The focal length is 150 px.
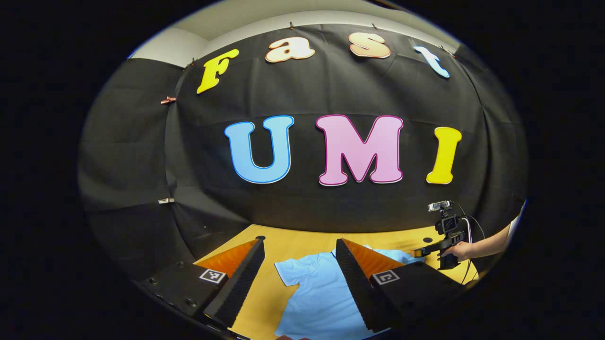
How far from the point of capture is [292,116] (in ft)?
1.855

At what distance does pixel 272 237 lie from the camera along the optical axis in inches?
28.21

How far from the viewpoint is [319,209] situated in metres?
0.669

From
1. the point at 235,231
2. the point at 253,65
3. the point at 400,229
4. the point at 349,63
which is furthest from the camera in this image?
the point at 235,231

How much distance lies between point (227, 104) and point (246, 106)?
0.418 feet

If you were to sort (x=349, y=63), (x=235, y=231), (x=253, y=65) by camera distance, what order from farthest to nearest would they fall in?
(x=235, y=231), (x=253, y=65), (x=349, y=63)

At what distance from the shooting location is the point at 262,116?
587mm

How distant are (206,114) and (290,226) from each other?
0.829 meters

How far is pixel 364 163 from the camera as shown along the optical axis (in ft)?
1.851

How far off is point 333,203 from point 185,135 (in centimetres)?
95.1

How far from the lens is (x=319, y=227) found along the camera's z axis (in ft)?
2.400

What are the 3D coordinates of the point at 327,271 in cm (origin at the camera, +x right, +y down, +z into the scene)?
(7.8, 40.5, 44.4)

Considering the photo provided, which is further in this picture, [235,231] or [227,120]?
[235,231]

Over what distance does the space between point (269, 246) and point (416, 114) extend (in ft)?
3.077

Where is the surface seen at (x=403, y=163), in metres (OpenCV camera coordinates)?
(0.404, -0.046, 0.536)

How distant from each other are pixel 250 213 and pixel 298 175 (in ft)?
1.302

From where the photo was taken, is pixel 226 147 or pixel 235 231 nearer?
pixel 226 147

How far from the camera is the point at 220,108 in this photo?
2.014 feet

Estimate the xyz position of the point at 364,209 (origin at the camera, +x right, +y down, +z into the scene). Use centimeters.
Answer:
(26.4, 18.4, 63.4)

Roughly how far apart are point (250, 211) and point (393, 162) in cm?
74.5

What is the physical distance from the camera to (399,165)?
54.2 centimetres

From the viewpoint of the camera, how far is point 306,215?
70.3 centimetres

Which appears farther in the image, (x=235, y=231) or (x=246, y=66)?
(x=235, y=231)
